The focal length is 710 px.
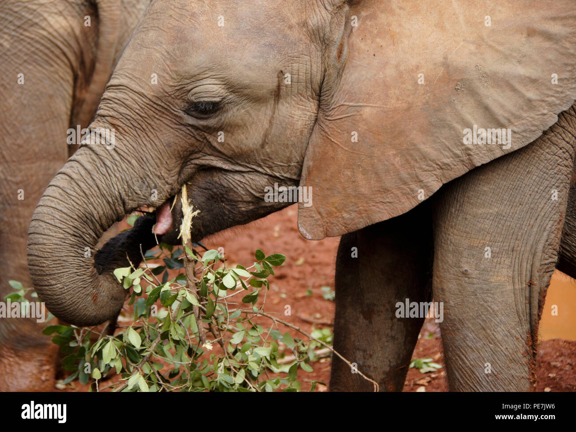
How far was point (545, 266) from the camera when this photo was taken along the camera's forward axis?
3.06 metres

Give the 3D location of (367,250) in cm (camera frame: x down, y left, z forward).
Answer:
(19, -44, 392)

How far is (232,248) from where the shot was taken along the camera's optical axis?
7.91 m

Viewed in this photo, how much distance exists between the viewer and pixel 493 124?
9.64 ft

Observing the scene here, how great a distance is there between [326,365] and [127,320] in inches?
73.0

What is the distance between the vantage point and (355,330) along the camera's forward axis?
4.03 meters

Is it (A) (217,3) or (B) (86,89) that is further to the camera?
(B) (86,89)

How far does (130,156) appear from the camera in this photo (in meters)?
3.07

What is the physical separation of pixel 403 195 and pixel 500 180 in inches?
15.9

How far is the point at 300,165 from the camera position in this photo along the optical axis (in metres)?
3.22

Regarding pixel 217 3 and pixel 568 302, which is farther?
pixel 568 302

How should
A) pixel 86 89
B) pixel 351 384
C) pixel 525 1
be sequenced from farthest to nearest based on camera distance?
1. pixel 86 89
2. pixel 351 384
3. pixel 525 1

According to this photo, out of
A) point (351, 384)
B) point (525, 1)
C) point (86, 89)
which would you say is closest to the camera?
point (525, 1)

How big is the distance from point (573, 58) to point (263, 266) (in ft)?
5.30

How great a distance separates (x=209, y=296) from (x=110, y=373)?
2.23 m

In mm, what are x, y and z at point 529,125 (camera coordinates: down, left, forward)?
(-368, -986, 2912)

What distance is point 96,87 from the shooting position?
5008 millimetres

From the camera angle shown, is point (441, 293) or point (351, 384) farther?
point (351, 384)

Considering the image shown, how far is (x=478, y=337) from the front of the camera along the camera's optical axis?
3.07 m

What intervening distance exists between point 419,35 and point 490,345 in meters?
1.34

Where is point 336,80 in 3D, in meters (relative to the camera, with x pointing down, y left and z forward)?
(-0.59, -0.21, 3.11)

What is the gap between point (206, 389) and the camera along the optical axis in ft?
11.3

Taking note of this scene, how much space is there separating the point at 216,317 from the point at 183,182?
718mm
